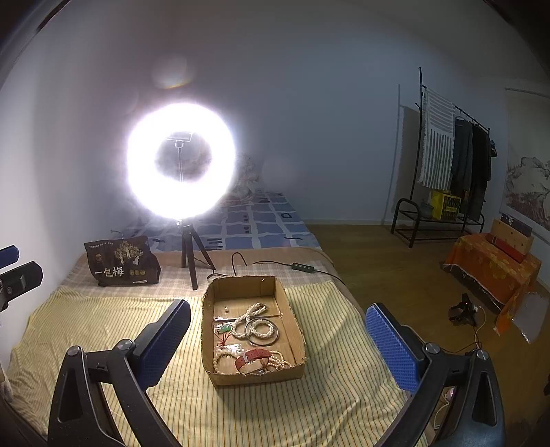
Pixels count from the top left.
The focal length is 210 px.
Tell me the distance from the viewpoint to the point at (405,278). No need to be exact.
Maybe 1.20 m.

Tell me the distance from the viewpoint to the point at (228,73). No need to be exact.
Maybe 1.32 m.

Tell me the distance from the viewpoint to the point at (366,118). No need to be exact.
Maybe 1.62 m.

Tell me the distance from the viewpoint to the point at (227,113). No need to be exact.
Maybe 1.48 m.

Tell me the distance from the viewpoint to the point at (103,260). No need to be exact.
Maybe 0.48 m.

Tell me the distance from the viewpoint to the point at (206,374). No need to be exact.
Maybe 0.32 m.

